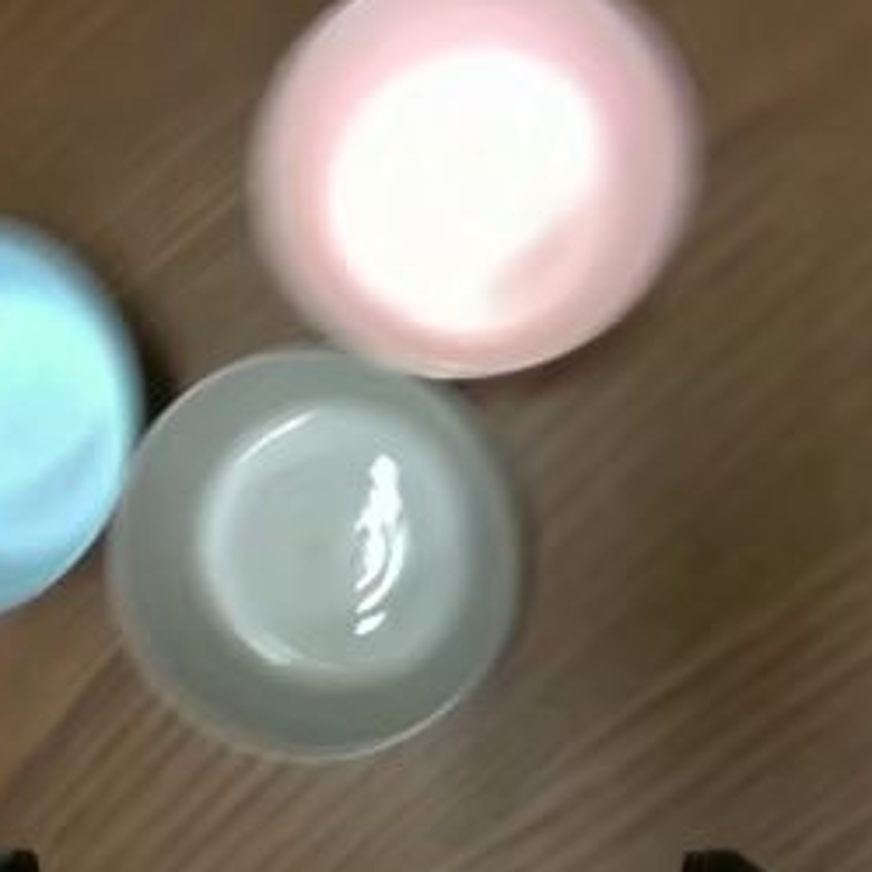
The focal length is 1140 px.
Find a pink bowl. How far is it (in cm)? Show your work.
Pixel: (474, 138)
Edges: (253, 166), (695, 166)
Apparent size = 695 − 253 = 442 px
Actual size ≈ 12.8 cm
Distance = focal length × actual size / apparent size = 1140 × 12.8 / 442 = 33.0 cm
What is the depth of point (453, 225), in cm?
36.4
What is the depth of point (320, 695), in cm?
38.0
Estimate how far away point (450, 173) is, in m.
0.362
